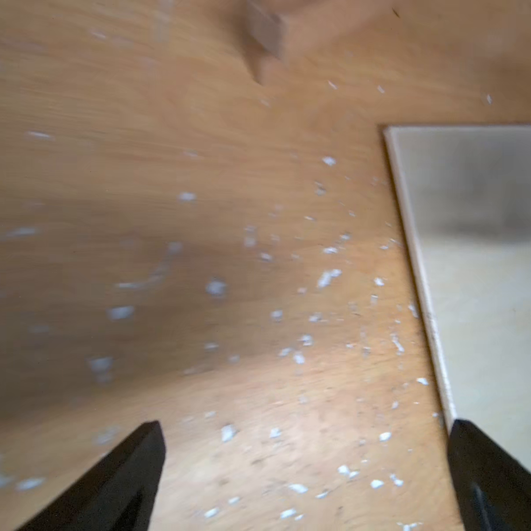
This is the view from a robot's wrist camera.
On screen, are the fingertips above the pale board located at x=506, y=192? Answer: nope
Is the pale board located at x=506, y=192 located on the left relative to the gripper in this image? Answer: nope
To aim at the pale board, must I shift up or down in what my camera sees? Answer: up
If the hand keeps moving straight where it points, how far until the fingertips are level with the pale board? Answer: 8.9 inches
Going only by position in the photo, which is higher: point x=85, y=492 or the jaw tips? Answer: the jaw tips
